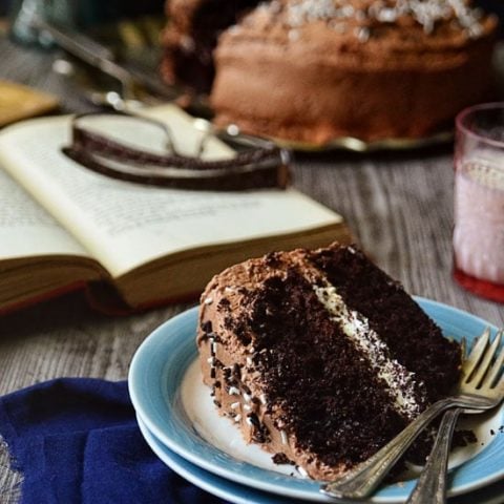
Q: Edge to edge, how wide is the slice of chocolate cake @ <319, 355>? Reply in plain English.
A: Just about 3.6 inches.
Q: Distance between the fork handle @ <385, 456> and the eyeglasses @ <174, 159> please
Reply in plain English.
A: Somewhere around 14.8 inches.
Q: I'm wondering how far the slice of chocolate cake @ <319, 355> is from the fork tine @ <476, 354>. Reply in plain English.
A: ~3.2 inches
